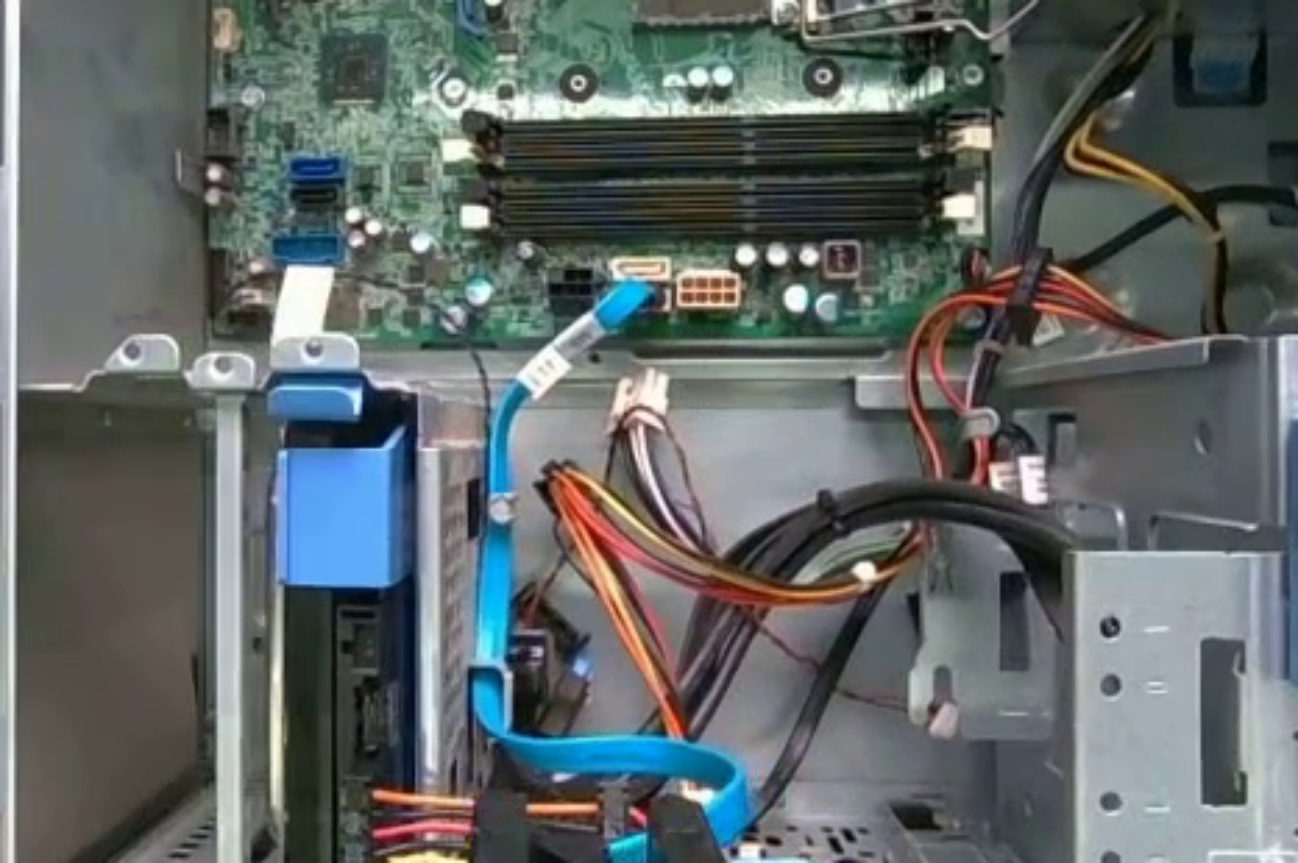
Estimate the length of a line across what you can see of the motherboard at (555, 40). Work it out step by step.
Physical size ≈ 24.0 cm
Endpoints: (213, 40), (990, 40)
Size in the image = 990 − 213 = 777 px
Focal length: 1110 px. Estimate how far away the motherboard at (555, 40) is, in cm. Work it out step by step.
Distance = focal length × physical size / size in the image = 1110 × 24.0 / 777 = 34.3 cm
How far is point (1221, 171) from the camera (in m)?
0.33
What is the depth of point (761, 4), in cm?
33.5
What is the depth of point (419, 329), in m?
0.35
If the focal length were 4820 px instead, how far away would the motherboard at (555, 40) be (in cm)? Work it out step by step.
Distance = focal length × physical size / size in the image = 4820 × 24.0 / 777 = 148.9 cm
